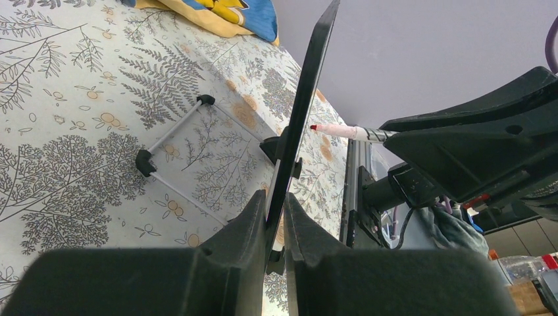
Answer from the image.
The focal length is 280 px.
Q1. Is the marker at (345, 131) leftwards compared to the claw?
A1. no

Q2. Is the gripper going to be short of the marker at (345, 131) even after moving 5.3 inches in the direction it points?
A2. no

